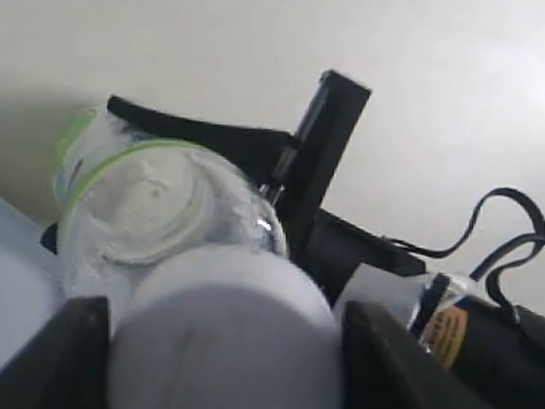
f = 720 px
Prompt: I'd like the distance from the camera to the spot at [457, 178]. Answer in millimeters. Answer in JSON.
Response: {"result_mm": 523}

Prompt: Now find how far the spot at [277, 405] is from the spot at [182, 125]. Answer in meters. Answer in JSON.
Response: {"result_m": 0.197}

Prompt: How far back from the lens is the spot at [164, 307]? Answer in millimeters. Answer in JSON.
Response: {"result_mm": 107}

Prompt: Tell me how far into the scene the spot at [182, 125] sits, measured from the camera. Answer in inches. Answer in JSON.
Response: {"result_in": 10.7}

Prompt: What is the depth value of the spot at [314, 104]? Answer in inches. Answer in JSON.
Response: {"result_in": 11.2}

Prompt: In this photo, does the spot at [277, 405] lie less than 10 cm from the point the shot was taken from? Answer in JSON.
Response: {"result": true}

